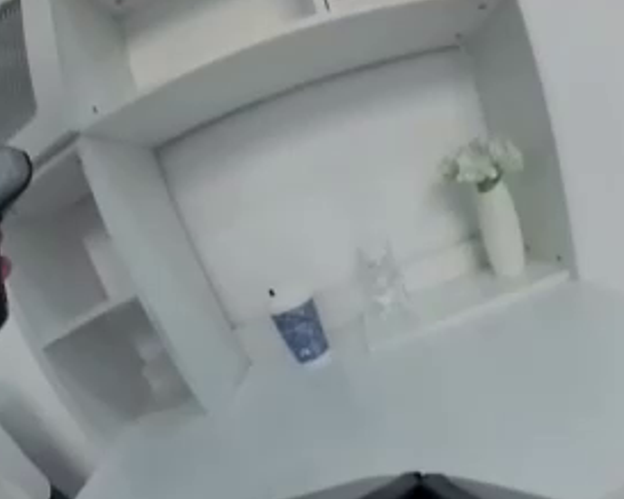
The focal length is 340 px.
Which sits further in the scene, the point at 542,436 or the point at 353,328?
the point at 353,328

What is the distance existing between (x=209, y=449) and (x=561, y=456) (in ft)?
1.585

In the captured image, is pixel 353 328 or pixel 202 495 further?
pixel 353 328

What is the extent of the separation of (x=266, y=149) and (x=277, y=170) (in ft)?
0.159

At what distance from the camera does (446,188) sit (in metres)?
0.714

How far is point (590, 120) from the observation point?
639mm

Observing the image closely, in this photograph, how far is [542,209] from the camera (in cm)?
54.3

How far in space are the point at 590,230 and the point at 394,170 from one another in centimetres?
52.8

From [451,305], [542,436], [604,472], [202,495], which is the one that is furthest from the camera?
[451,305]

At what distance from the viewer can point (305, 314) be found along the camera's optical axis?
1.971ft

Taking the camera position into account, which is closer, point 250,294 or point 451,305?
point 451,305

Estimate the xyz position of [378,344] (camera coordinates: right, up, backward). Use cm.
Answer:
(10.8, -16.1, -56.3)

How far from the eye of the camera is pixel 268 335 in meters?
0.775

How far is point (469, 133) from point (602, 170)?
0.370 metres

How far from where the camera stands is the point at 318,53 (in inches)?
22.42

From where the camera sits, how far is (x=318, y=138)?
726 mm

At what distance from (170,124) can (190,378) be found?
17.77 inches

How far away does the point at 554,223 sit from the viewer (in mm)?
517

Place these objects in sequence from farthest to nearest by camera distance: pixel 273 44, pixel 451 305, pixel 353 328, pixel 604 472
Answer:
pixel 353 328
pixel 451 305
pixel 273 44
pixel 604 472

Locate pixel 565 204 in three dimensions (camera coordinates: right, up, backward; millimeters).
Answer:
(409, 90, -468)

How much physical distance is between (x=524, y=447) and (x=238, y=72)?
636mm

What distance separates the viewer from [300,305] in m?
0.598

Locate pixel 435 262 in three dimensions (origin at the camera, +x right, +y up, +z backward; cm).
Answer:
(26.6, -2.4, -71.9)
